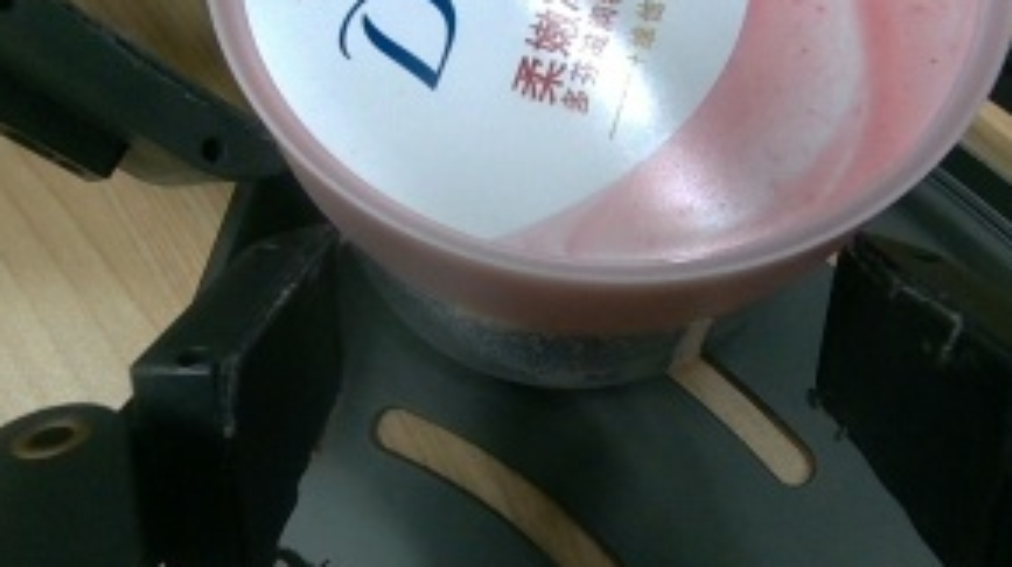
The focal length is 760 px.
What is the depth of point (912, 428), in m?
0.081
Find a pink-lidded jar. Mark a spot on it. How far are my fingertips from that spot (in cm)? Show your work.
Where the fingertips would meet: pixel (567, 288), depth ≈ 11.2 cm
Pink-lidded jar: pixel (614, 47), depth ≈ 8.7 cm
Ahead = object depth - fingertip depth = 8.7 - 11.2 = -2.5 cm
Right of the fingertips ≈ 0.3 cm
Down from the fingertips ≈ -2.9 cm
Straight-line distance = √(ahead² + right² + down²) = √((-2.5)² + 0.3² + (-2.9)²) = 3.8 cm
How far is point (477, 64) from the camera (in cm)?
8.6
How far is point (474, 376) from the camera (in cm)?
14.4
